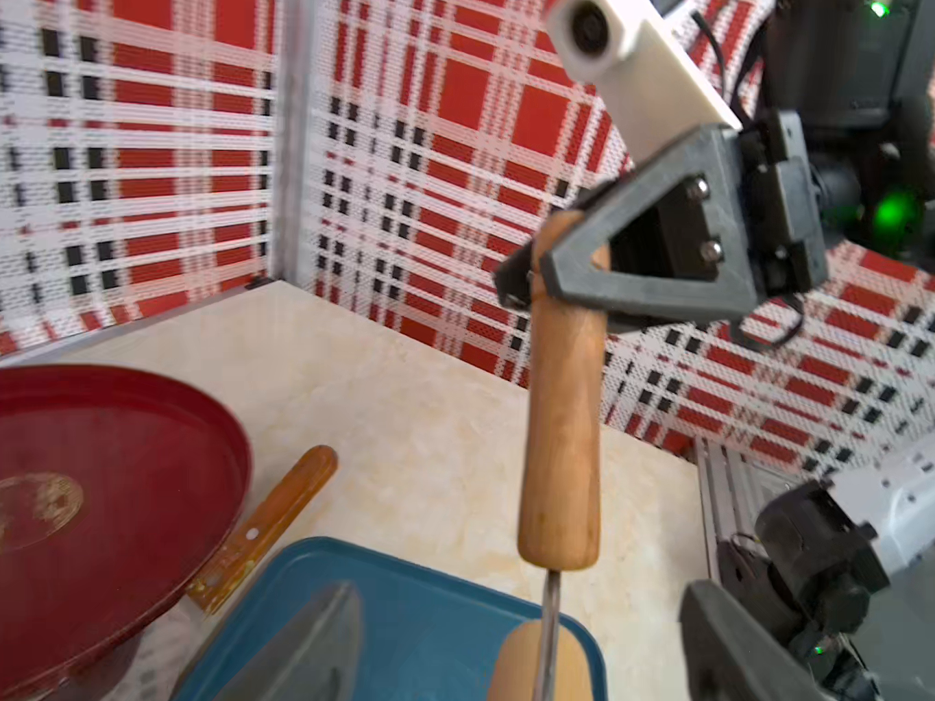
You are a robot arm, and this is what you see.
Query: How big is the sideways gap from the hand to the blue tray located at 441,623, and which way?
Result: Estimate: 5.6 centimeters left.
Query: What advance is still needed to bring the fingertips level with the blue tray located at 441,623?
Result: 16.8 centimeters more.
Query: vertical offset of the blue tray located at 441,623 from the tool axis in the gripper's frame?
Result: Move the gripper 25.3 centimeters down.
